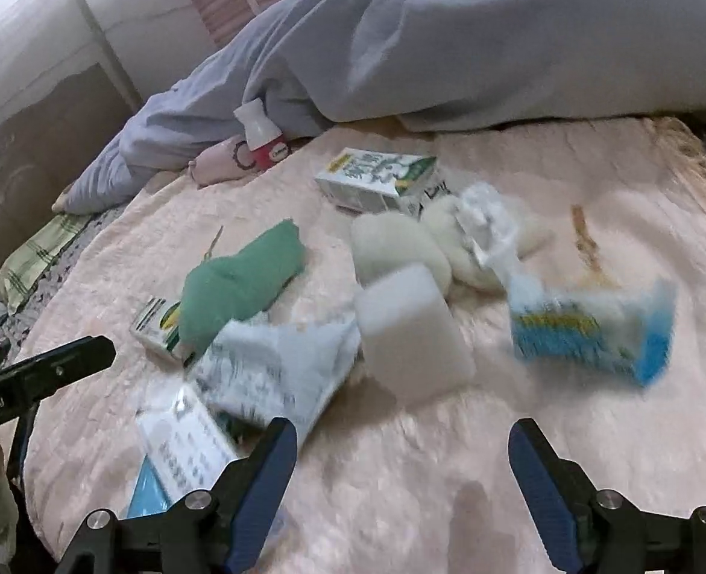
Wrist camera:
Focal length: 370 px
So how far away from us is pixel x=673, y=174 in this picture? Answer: approximately 0.163 meters
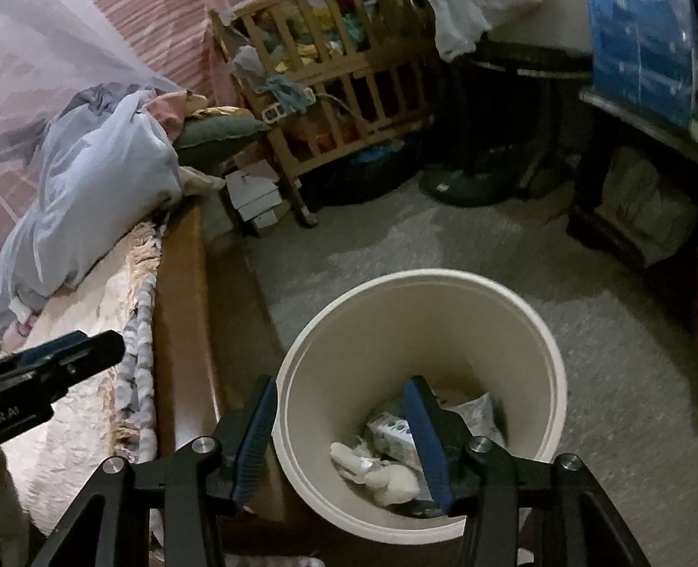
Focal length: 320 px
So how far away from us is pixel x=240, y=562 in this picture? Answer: approximately 0.149 meters
